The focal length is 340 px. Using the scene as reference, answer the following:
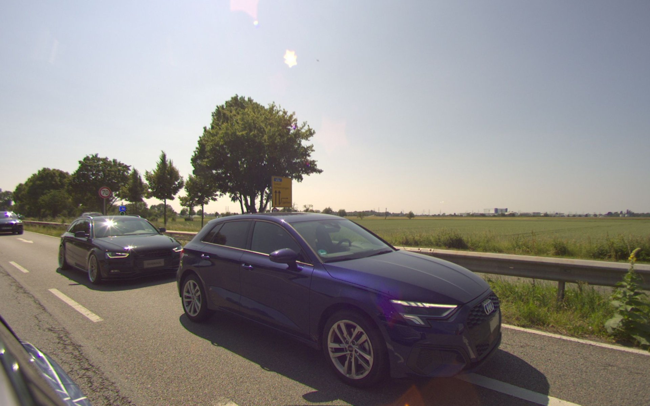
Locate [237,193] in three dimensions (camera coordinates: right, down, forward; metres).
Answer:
(-7.53, -0.76, 30.70)

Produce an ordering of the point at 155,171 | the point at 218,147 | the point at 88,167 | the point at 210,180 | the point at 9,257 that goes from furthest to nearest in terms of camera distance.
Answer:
1. the point at 88,167
2. the point at 155,171
3. the point at 210,180
4. the point at 218,147
5. the point at 9,257

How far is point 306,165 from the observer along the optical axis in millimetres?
28332

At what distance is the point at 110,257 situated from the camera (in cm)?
673

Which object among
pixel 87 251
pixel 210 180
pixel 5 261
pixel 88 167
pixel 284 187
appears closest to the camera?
pixel 87 251

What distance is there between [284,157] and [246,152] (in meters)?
3.35

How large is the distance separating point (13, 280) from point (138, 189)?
51.6 metres

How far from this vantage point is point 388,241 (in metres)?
4.33

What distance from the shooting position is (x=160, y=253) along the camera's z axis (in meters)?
7.29

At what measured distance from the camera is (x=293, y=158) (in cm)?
2734

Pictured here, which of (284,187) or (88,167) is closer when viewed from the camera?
(284,187)

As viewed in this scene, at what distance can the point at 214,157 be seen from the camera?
28364mm

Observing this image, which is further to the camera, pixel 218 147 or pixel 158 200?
pixel 158 200

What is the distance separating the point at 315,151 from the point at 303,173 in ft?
7.59

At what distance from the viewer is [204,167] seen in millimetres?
32017

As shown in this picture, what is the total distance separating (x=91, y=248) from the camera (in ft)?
23.1

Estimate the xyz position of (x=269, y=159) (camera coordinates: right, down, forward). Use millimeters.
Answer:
(-4244, -3442, 28332)

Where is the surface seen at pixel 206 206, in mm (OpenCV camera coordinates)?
(-14342, 532, 42806)

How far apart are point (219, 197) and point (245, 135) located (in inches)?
547

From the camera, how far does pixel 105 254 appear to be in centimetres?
679

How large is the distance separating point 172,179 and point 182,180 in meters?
1.91

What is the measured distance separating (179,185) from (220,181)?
17.9 metres

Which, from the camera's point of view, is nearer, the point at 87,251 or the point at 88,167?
the point at 87,251
